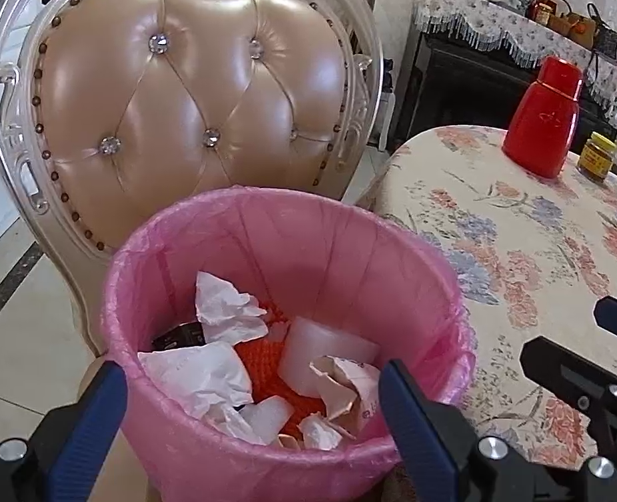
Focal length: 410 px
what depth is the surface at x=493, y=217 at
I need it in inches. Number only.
19.8
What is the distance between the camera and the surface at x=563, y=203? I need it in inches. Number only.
25.0
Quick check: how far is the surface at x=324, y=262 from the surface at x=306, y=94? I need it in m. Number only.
0.267
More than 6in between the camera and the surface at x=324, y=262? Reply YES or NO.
YES
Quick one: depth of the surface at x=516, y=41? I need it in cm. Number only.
211.2
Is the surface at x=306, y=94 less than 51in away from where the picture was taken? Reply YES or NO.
YES
